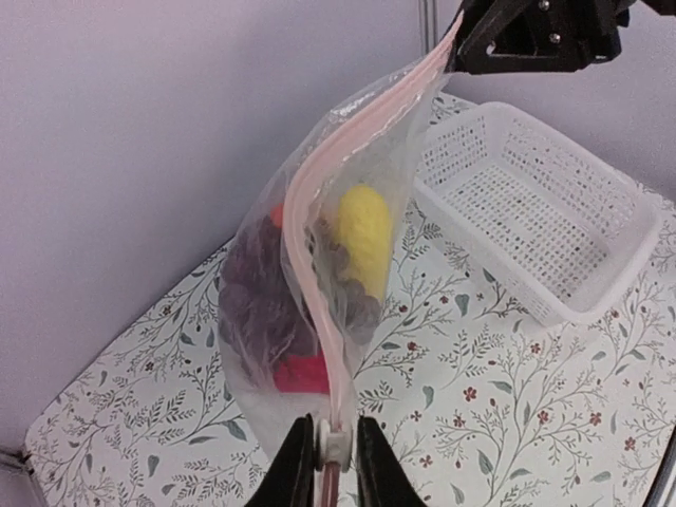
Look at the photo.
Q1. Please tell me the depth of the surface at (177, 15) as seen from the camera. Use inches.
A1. 14 in.

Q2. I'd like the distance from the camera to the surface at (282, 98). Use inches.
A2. 21 in.

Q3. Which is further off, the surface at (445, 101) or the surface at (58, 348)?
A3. The surface at (445, 101).

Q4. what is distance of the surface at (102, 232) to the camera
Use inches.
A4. 16 in.

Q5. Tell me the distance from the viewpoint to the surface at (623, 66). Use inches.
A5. 18 in.

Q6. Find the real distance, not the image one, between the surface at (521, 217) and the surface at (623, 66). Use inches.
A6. 15 in.

